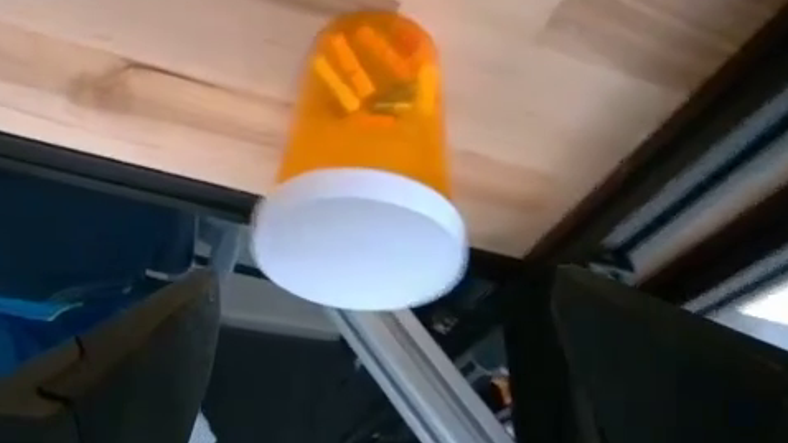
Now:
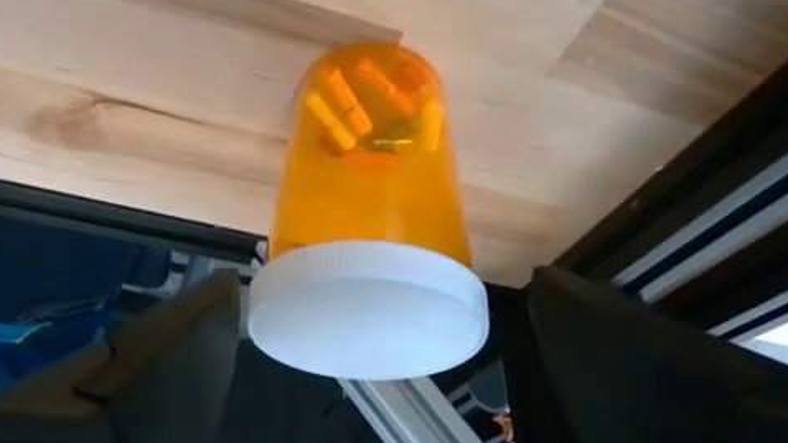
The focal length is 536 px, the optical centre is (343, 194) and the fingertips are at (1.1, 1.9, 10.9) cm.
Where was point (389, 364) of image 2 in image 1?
[377, 297]
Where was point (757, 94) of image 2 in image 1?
[732, 63]
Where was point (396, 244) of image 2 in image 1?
[382, 174]
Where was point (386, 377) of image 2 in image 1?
[372, 309]
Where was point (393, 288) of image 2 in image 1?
[380, 210]
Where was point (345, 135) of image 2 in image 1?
[348, 97]
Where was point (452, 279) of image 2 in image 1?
[433, 205]
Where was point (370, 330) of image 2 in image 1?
[361, 255]
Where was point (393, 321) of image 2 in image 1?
[381, 247]
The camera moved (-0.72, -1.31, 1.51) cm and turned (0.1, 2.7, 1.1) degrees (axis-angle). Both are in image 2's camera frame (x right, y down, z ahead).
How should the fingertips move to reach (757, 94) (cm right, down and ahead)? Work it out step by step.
In image 1: (732, 63)
Lens distortion: small
With the camera's turn undone = (732, 63) rotated by (-0.1, -2.7, -1.1) degrees = (692, 61)
Disparity in x = 692 - 757 = -65 px
Pixels from centre = 692 - 343 = 349 px
Depth = (focal length * move right - pixels from centre * move ahead) / disparity = (536 * (-0.72) - 349 * 1.51) / (-65) = (-385.92 - 526.99) / (-65) = -912.91 / (-65) = 14.0 cm
Right of the camera ≈ 11.0 cm
Down from the camera ≈ -2.6 cm
Offset = (right, down, depth) - fingertips = (11.0, -2.6, 14.0) - (1.1, 1.9, 10.9) = (9.9, -4.5, 3.1) cm
Between the fingers? no
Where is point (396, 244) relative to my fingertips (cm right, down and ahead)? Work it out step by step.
In image 1: (382, 174)
Lens distortion: small
With the camera's turn undone = (382, 174) rotated by (-0.1, -2.7, -1.1) degrees = (356, 174)
Disparity in y = 174 - 244 = -70 px
Pixels from centre = 174 - 194 = -20 px
Depth = (focal length * move down - pixels from centre * move ahead) / disparity = (536 * (-1.31) - (-20) * 1.51) / (-70) = (-702.16 - (-30.2)) / (-70) = -671.96 / (-70) = 9.6 cm
Right of the camera = (x - centre x) * depth / focal length = (396 - 343) * 9.6 / 536 = 0.9 cm
Down from the camera = (y - centre y) * depth / focal length = (244 - 194) * 9.6 / 536 = 0.9 cm
Offset = (right, down, depth) - fingertips = (0.9, 0.9, 9.6) - (1.1, 1.9, 10.9) = (-0.2, -1.0, -1.3) cm
Between the fingers? maybe
